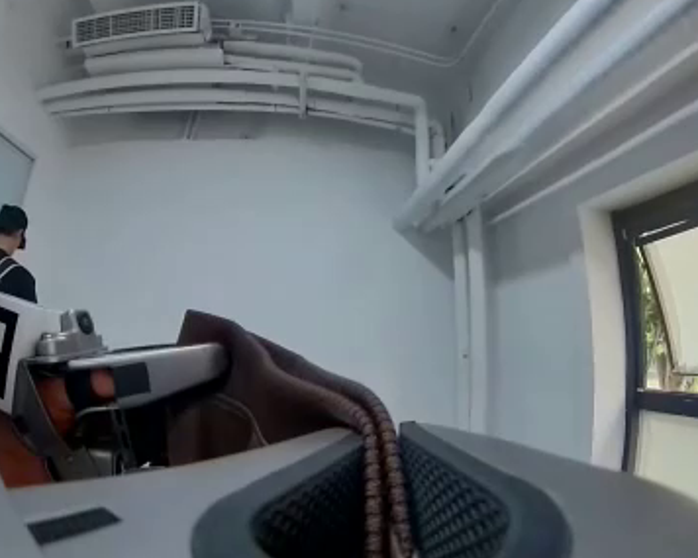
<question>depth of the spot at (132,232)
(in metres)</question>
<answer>1.944</answer>
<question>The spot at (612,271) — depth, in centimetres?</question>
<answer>108.3</answer>
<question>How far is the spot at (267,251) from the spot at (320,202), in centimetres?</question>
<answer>52.3</answer>
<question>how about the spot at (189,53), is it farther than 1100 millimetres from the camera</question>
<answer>Yep</answer>
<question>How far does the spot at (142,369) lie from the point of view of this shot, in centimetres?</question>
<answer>17.1</answer>
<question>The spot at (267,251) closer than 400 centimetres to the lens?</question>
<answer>Yep</answer>
